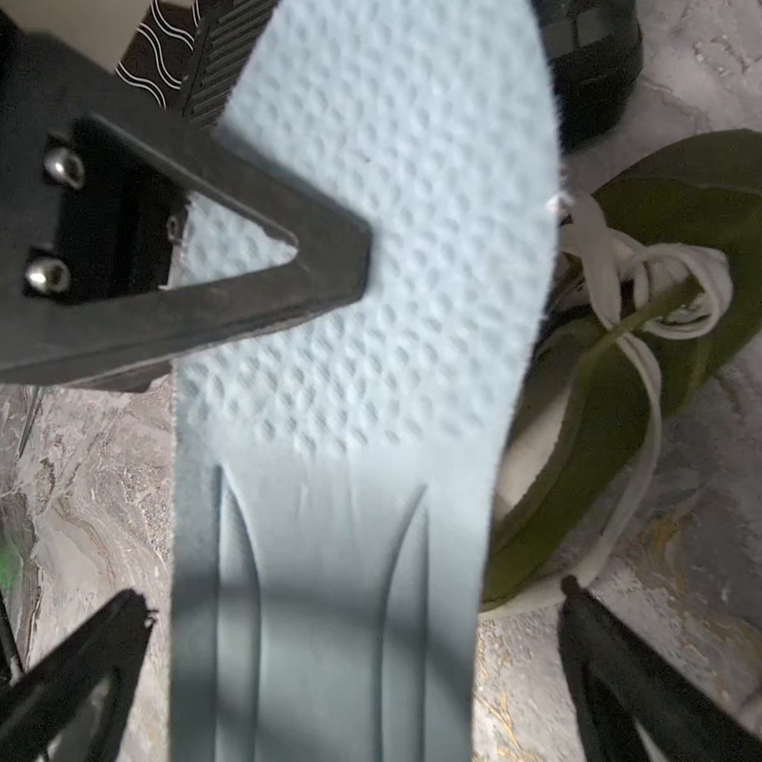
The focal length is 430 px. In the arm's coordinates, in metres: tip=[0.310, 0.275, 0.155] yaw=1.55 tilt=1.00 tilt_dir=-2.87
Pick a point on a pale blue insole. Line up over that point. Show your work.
Pale blue insole: at (376, 395)
Going straight down, the gripper lands at: (472, 612)
Gap right in the image ≈ 0.014 m (as if seen from straight overhead; perspective puts the point's pixel left of the landing spot)
Gap up in the image ≈ 0.037 m
Image right, in the arm's axes = (cos(yaw), sin(yaw)) = (cos(1.55), sin(1.55)) = (0.021, 1.000)
Image up, in the arm's axes = (-sin(yaw), cos(yaw)) = (-1.000, 0.021)
Move = gap right × image right + gap up × image up = 0.014 × (0.021, 1.000) + 0.037 × (-1.000, 0.021) = (-0.037, 0.015) m
Target = tip + move = (0.310, 0.275) + (-0.037, 0.015) = (0.273, 0.290) m
Distance to move = √((-0.037)² + 0.015²) = 0.040 m
Lined up before moving (within 0.02 m)? 0.040 ≥ 0.02, so no
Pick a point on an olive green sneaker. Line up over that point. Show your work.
Olive green sneaker: at (688, 264)
Going straight down, the gripper lands at: (472, 612)
Gap right in the image ≈ 0.098 m
Gap up in the image ≈ 0.096 m
Image right, in the arm's axes = (cos(yaw), sin(yaw)) = (cos(1.55), sin(1.55)) = (0.021, 1.000)
Image up, in the arm's axes = (-sin(yaw), cos(yaw)) = (-1.000, 0.021)
Move = gap right × image right + gap up × image up = 0.098 × (0.021, 1.000) + 0.096 × (-1.000, 0.021) = (-0.094, 0.100) m
Target = tip + move = (0.310, 0.275) + (-0.094, 0.100) = (0.216, 0.375) m
Distance to move = √((-0.094)² + 0.100²) = 0.137 m
Lined up before moving (within 0.02 m)? 0.137 ≥ 0.02, so no
